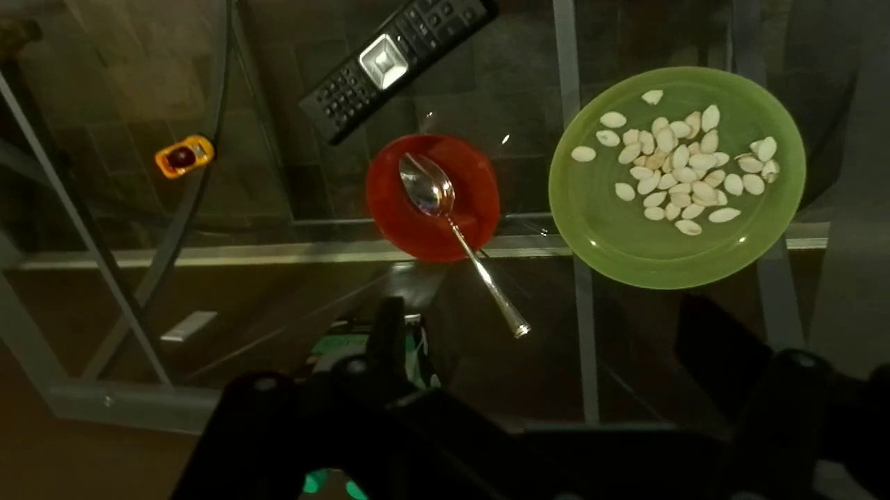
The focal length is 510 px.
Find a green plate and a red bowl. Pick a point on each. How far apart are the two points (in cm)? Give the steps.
Green plate: pixel (597, 239), depth ≈ 46.2 cm
Red bowl: pixel (385, 214), depth ≈ 49.0 cm
Offset across the image ≈ 19.7 cm
Depth offset = 49.0 − 46.2 = 2.8 cm
Distance = √(offset across the image² + depth offset²) = √(19.7² + 2.8²) = 19.9 cm
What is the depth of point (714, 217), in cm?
42.2
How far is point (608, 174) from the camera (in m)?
0.431
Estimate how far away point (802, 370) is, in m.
0.111
